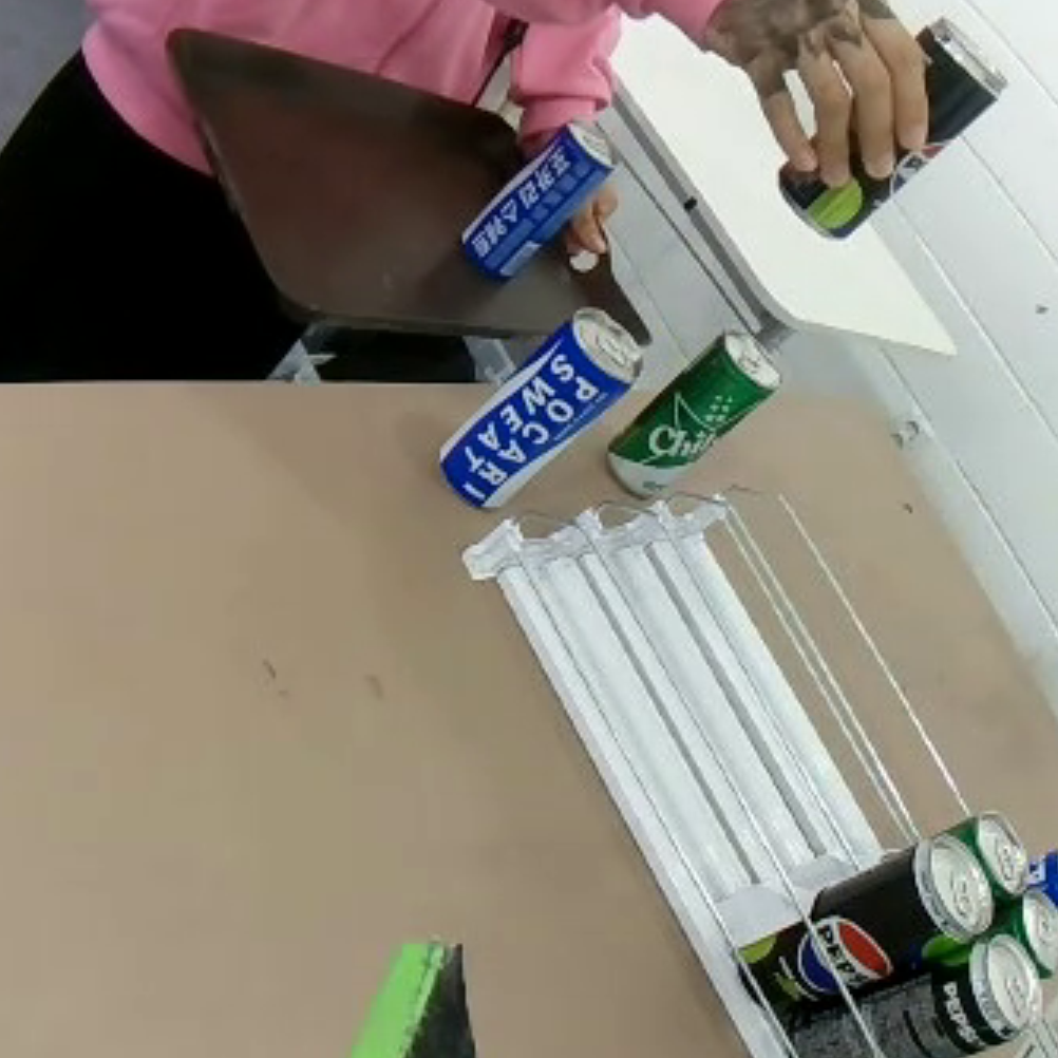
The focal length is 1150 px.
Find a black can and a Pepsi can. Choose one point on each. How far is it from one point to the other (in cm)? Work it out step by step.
Black can: pixel (926, 891), depth ~ 53.0 cm
Pepsi can: pixel (536, 201), depth ~ 79.4 cm
Offset in the image plane ~ 47.5 cm
Depth offset = 79.4 - 53.0 = 26.4 cm
Distance = sqrt(offset in the image plane**2 + depth offset**2) = sqrt(47.5**2 + 26.4**2) = 54.3 cm
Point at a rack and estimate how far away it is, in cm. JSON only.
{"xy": [736, 701], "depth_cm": 74.4}
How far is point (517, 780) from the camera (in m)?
0.586
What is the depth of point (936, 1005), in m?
0.533
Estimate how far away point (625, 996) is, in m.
0.559
